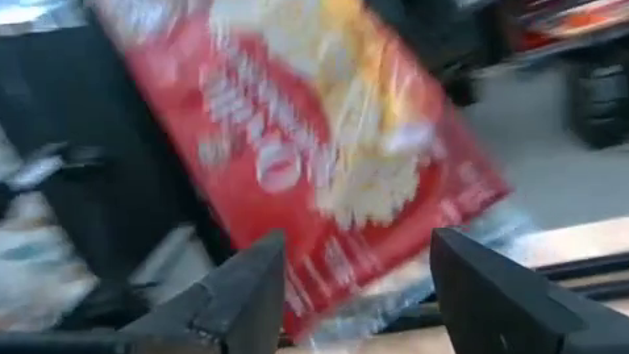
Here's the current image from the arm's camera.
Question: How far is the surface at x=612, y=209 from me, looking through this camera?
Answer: Estimated at 202 cm.

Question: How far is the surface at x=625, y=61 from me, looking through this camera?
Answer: Estimated at 239 cm.

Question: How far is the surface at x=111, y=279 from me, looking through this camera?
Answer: Estimated at 77 cm.

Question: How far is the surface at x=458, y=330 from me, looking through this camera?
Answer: Estimated at 9 cm.

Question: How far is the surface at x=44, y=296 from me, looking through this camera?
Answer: Estimated at 222 cm.

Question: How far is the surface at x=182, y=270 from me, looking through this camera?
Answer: Estimated at 286 cm.

